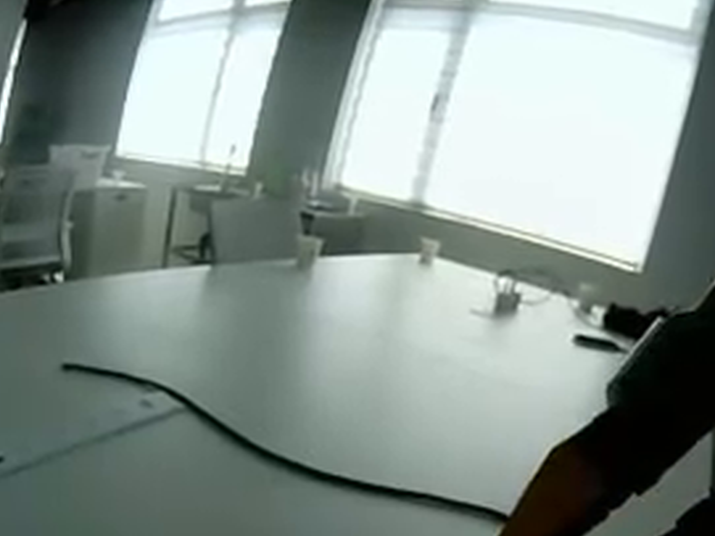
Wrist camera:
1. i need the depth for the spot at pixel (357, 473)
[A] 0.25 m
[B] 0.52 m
[B] 0.52 m
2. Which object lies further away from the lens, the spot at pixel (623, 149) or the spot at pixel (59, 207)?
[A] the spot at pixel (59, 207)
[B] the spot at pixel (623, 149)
[A] the spot at pixel (59, 207)
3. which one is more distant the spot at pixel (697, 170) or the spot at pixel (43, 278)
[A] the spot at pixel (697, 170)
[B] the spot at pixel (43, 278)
[B] the spot at pixel (43, 278)
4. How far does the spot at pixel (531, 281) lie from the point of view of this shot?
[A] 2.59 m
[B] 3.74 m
[A] 2.59 m
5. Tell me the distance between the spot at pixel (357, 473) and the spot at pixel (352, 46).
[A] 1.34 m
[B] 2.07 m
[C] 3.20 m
[C] 3.20 m
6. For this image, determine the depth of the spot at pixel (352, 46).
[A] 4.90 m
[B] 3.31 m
[B] 3.31 m
